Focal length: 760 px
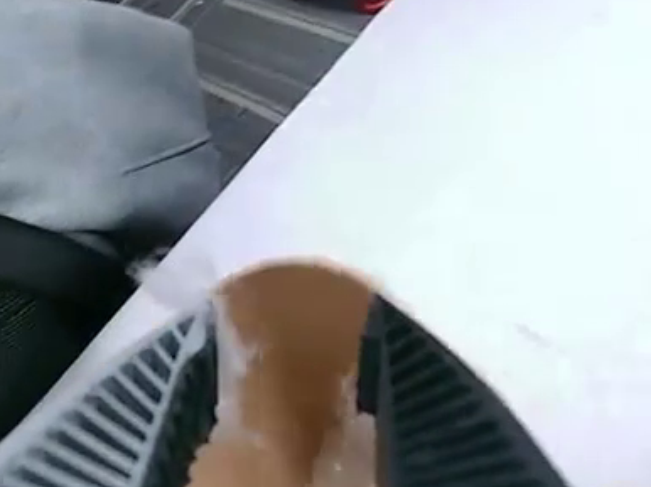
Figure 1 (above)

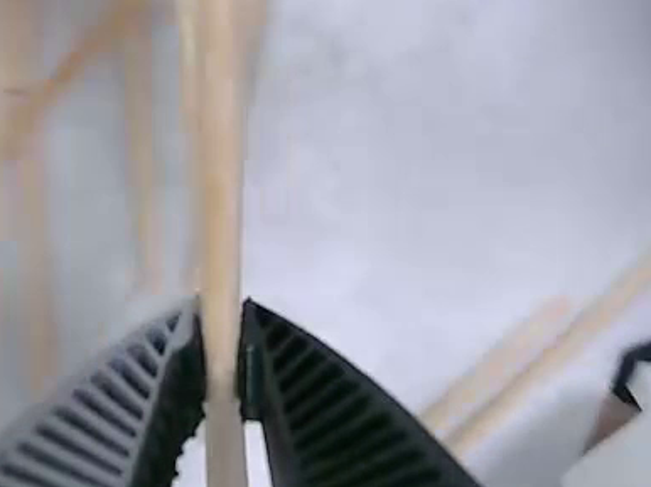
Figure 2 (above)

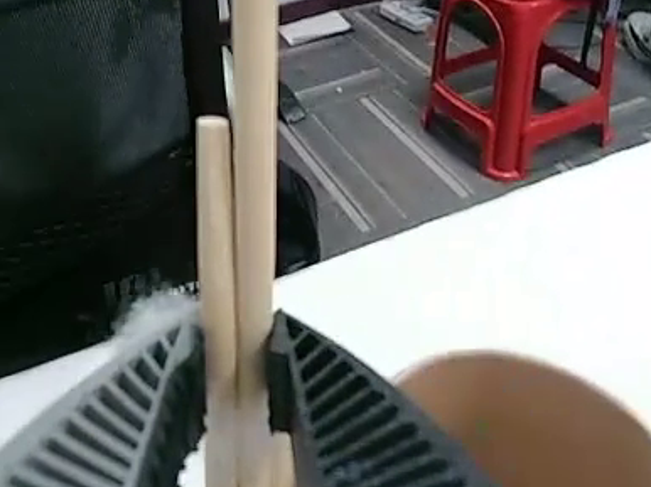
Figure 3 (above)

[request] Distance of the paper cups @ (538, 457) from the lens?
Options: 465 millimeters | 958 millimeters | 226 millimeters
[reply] 226 millimeters
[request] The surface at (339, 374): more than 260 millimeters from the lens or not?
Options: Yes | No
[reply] No
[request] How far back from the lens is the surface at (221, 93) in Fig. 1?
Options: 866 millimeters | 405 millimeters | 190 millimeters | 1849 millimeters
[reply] 1849 millimeters
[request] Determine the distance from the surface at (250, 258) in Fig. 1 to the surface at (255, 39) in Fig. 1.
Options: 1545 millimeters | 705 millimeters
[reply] 1545 millimeters
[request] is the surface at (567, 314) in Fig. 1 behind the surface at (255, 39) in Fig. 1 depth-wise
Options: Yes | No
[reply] No
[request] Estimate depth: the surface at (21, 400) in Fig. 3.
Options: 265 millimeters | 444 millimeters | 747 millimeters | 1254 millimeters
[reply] 444 millimeters
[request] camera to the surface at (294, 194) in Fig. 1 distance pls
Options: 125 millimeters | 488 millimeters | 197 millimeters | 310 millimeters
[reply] 488 millimeters
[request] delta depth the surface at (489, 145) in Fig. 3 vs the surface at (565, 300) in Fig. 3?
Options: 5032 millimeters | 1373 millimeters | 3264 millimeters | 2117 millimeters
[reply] 1373 millimeters
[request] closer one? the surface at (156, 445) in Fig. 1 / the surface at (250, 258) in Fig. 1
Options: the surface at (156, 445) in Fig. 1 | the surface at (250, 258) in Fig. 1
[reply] the surface at (156, 445) in Fig. 1
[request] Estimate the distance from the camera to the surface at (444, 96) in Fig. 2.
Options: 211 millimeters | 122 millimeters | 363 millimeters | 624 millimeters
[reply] 211 millimeters
